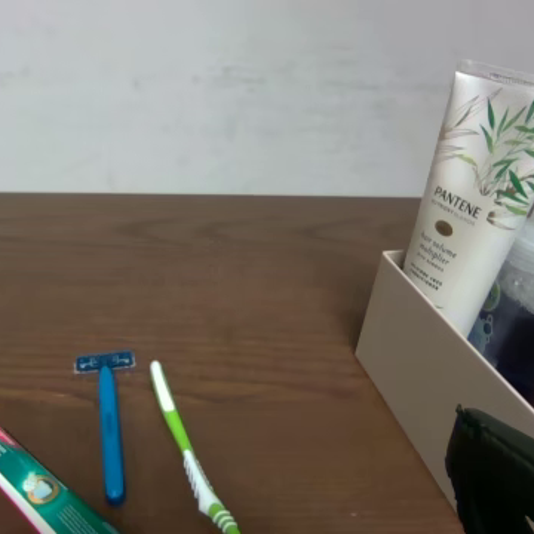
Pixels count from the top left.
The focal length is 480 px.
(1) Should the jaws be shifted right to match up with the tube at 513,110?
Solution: yes
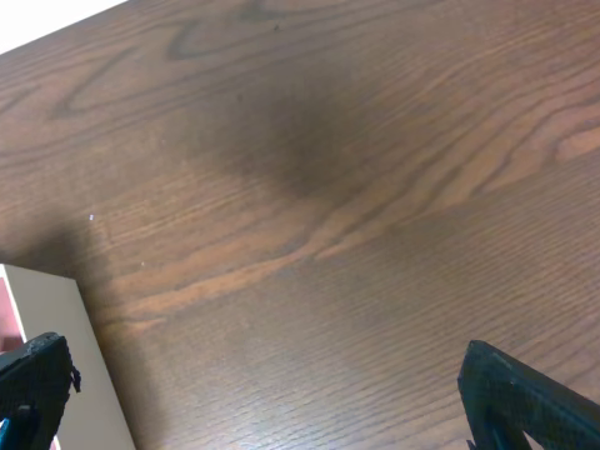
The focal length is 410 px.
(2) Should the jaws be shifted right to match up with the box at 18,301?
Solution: no
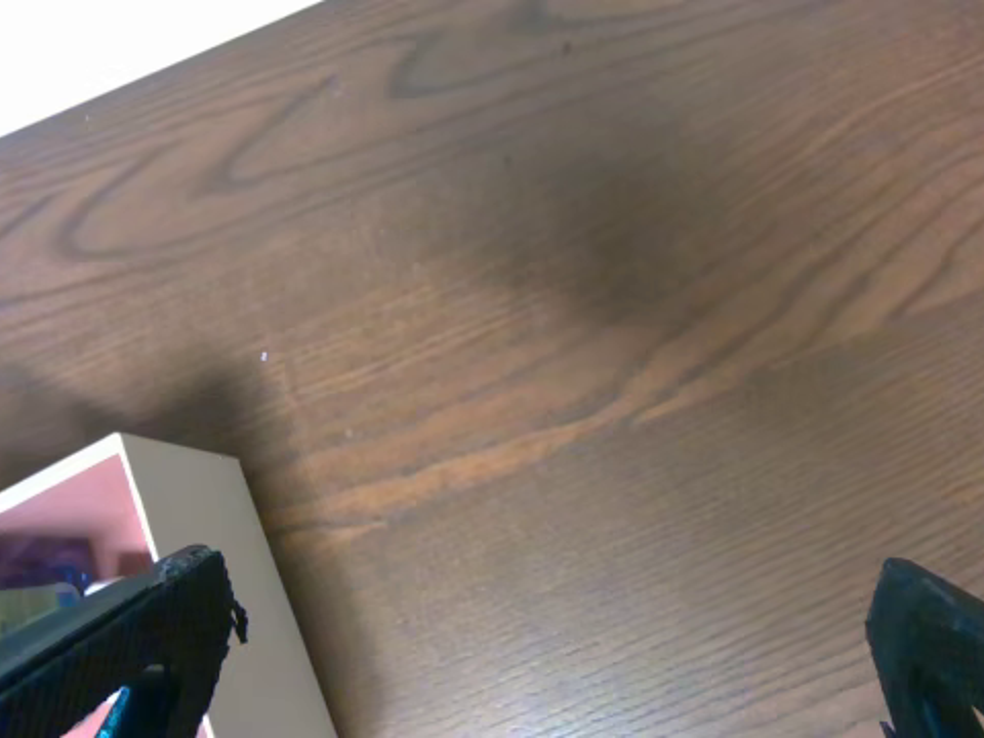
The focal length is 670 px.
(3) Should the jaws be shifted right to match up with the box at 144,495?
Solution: no
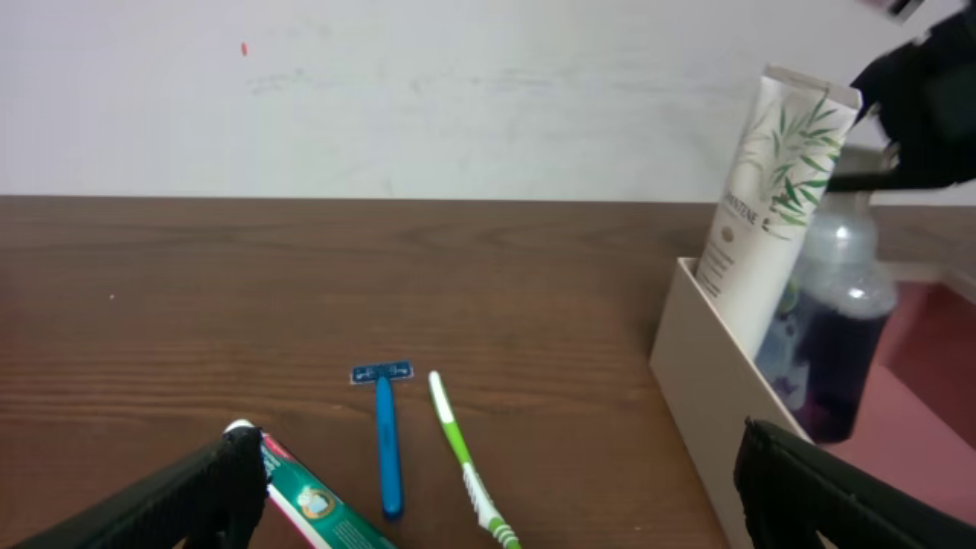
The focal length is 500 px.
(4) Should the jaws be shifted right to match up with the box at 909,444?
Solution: yes
